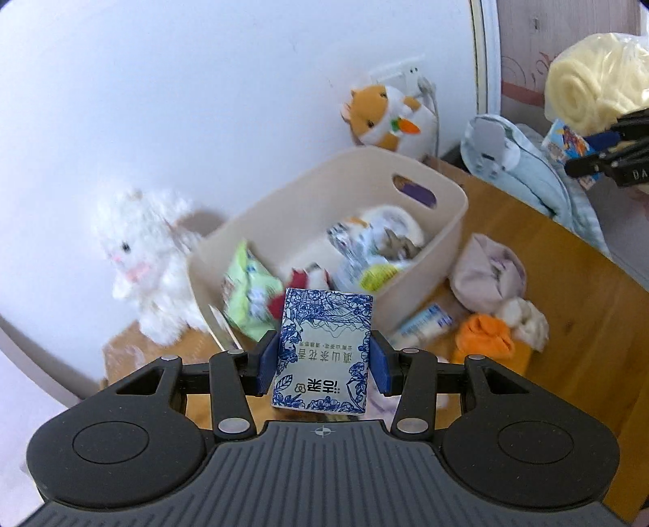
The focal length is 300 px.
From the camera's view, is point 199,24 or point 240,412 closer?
point 240,412

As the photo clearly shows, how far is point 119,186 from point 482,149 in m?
0.680

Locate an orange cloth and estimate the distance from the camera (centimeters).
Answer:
(484, 339), 26.3 centimeters

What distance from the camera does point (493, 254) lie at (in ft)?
1.044

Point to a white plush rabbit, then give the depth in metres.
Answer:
[142,260], 0.329 metres

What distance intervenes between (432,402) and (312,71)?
0.508m

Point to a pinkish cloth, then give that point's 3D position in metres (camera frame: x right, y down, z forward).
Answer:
[486,276], at (0.186, 0.007, 0.308)

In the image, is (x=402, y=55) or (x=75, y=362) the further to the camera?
(x=402, y=55)

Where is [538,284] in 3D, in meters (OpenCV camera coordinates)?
(0.297, 0.020, 0.340)

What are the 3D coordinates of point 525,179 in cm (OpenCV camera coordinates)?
(43.4, -19.3, 52.3)

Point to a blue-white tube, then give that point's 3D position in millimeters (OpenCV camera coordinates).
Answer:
(426, 322), at (118, 61, 330)

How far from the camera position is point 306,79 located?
1.403 ft

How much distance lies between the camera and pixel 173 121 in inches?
13.73

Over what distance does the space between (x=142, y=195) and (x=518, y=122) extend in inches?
36.26

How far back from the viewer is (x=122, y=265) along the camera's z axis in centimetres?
32.5

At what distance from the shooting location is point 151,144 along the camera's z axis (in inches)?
13.68

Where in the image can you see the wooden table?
[588,308]

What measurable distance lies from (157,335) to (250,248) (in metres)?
0.191

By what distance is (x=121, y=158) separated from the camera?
33.0cm

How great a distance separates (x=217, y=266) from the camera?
380mm

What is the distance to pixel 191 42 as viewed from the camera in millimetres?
294

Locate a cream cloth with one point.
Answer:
(525, 318)

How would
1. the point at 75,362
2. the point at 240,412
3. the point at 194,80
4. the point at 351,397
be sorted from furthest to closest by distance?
the point at 75,362 → the point at 194,80 → the point at 351,397 → the point at 240,412
